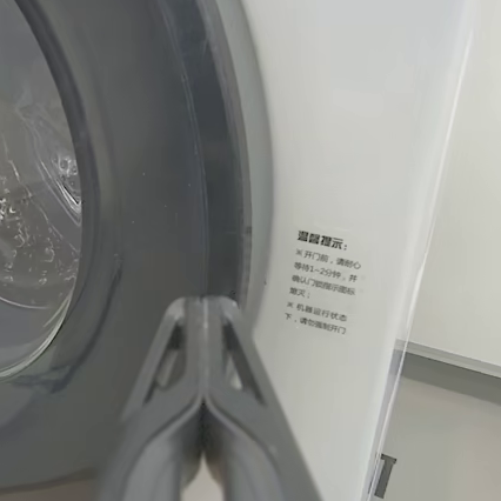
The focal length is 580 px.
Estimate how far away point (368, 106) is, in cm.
24.2
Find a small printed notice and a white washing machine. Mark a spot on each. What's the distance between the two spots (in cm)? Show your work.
Small printed notice: at (328, 269), depth ~ 27.5 cm
White washing machine: at (82, 58), depth ~ 22.9 cm
Gap in the image plane ~ 13.6 cm
Depth gap = 27.5 - 22.9 = 4.6 cm
Distance = sqrt(gap in the image plane**2 + depth gap**2) = sqrt(13.6**2 + 4.6**2) = 14.4 cm
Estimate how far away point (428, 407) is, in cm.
99.9
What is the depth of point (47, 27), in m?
0.232
